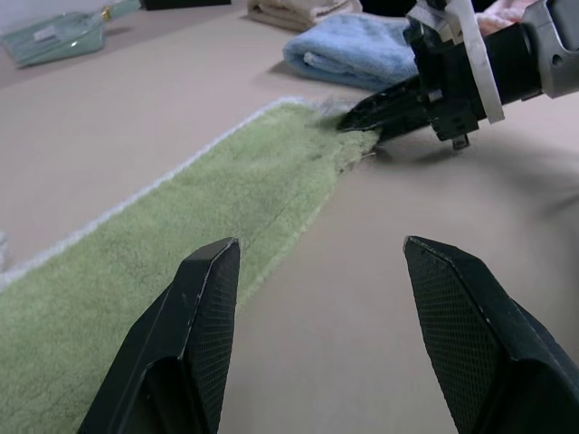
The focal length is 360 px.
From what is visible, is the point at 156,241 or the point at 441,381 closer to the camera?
the point at 441,381

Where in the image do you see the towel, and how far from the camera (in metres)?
(181, 235), 0.207 metres

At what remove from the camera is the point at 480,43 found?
0.214m

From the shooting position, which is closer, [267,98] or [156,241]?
[156,241]

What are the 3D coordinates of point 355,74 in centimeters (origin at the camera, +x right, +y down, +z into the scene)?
(7.0, -15.4, 38.0)

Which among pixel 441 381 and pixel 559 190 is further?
pixel 559 190

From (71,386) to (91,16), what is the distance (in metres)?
0.567

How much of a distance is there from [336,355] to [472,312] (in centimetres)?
9.8

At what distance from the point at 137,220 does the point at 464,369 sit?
0.643 ft

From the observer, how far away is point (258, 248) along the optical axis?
19.9 cm

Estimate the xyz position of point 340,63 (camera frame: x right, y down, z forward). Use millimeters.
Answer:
(55, -165, 380)

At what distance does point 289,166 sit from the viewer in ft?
0.840

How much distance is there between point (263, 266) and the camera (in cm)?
19.0

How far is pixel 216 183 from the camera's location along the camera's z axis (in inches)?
9.62

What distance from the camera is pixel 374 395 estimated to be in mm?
140

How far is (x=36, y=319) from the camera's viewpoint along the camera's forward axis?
165mm

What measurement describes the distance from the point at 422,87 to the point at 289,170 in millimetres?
105

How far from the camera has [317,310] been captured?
17.1 centimetres
